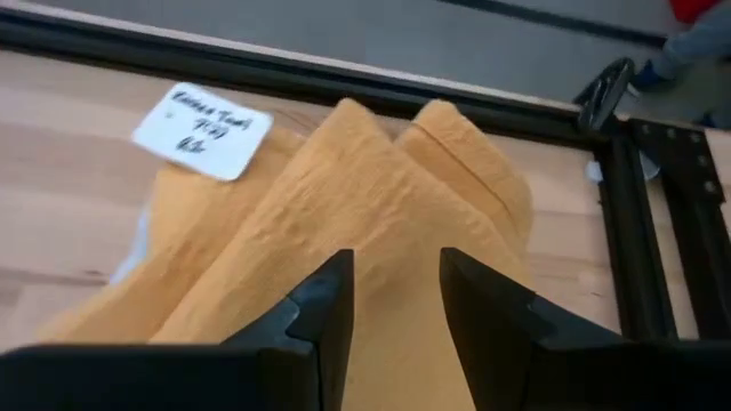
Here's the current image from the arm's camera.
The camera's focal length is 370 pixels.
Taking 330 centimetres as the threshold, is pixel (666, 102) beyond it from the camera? No.
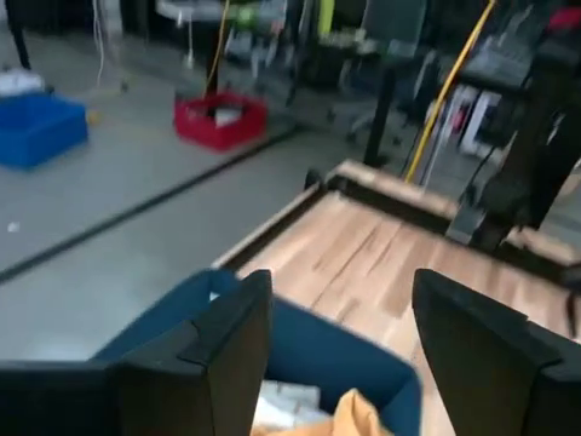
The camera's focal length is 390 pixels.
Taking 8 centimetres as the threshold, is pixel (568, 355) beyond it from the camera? No.
